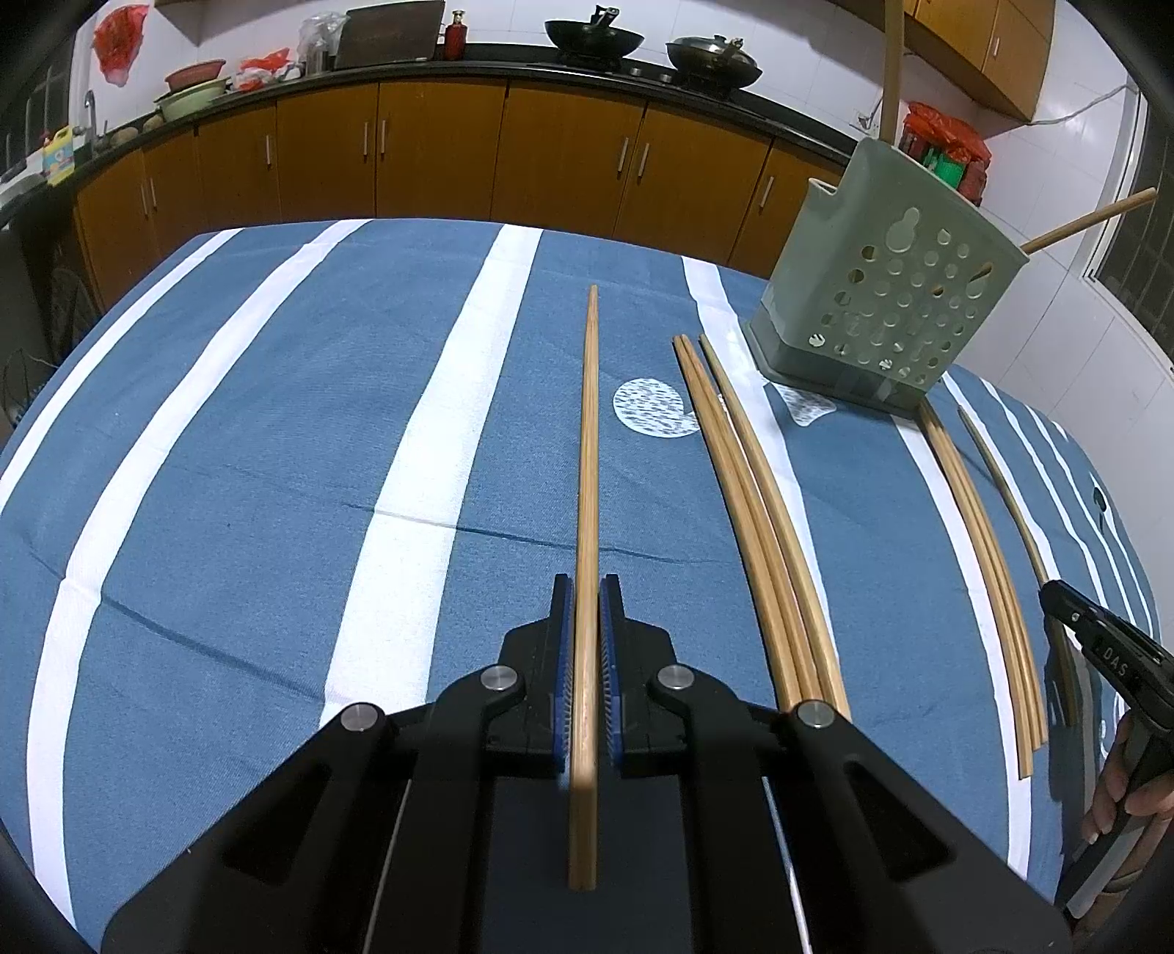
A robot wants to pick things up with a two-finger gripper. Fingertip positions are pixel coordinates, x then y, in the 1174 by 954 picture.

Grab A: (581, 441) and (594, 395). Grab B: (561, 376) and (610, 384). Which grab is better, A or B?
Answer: B

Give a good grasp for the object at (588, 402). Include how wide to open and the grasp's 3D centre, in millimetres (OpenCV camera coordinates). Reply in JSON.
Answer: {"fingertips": [[553, 412], [622, 421]], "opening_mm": 28, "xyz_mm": [1, -24, 178]}

